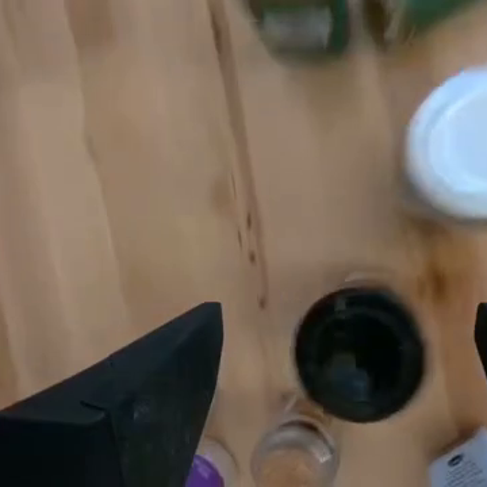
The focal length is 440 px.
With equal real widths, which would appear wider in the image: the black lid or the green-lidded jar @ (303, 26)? The black lid
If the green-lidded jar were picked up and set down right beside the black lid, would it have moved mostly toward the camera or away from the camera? Toward the camera
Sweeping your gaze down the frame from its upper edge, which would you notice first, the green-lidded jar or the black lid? The green-lidded jar
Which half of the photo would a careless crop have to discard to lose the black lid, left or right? Right
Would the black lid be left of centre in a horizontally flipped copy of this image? Yes
